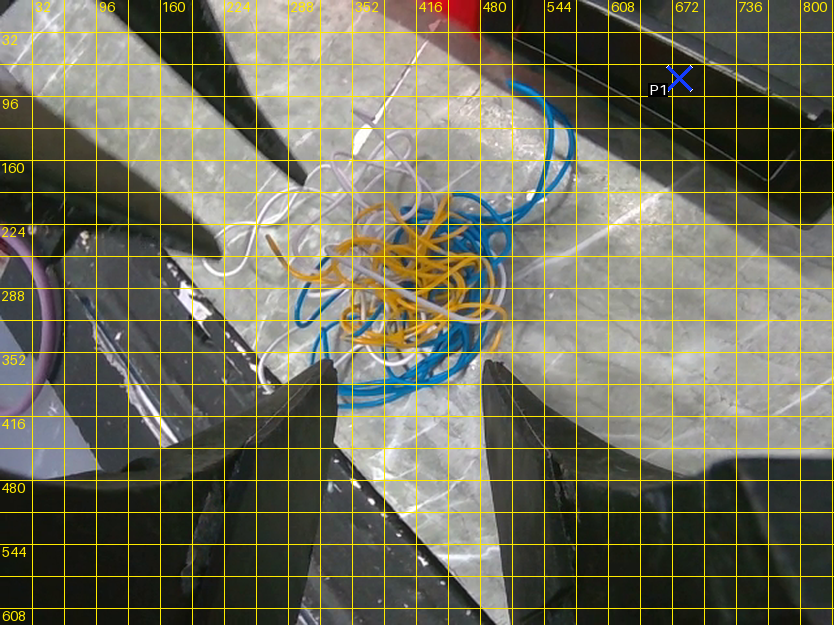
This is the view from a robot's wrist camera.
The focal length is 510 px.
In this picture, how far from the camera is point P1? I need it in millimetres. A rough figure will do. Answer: From where the picture was taken, point P1 is about 136 mm away.
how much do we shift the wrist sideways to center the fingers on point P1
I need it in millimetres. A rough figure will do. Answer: With respect to the gripper tips, the lateral displacement of point P1 is 73 mm to the right.
